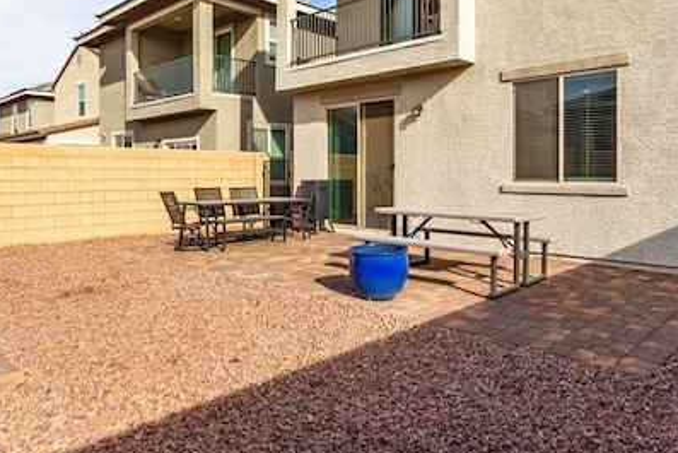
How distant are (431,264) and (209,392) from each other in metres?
4.87

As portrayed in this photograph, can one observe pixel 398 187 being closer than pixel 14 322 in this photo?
No

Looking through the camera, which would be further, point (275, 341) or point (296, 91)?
point (296, 91)

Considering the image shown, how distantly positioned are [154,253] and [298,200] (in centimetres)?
295

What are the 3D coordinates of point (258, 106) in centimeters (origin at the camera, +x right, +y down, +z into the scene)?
(-255, -388, 1599)

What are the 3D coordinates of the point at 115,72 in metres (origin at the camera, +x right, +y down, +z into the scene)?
(-8.85, -6.16, 19.94)

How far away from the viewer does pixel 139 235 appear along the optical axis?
1174 cm

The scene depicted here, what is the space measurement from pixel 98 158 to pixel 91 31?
1218 cm

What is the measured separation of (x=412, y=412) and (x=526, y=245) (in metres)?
3.60

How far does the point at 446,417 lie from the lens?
10.1ft

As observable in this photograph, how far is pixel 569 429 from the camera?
2.89 m

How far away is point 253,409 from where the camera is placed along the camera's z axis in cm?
324

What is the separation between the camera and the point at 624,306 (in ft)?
17.4

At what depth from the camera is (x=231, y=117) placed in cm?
1537

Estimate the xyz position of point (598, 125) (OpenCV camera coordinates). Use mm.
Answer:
(3886, -1512, 7207)

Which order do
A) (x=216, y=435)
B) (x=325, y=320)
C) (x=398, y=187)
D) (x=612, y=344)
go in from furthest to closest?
(x=398, y=187) > (x=325, y=320) > (x=612, y=344) > (x=216, y=435)

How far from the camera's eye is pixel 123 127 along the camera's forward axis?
1966cm

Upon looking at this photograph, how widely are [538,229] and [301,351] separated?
557 centimetres

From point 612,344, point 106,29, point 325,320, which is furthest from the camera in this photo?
point 106,29

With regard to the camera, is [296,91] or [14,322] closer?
[14,322]

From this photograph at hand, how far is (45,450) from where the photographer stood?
9.28ft

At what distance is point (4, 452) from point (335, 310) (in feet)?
9.94

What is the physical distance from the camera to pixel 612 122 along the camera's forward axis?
7060 mm
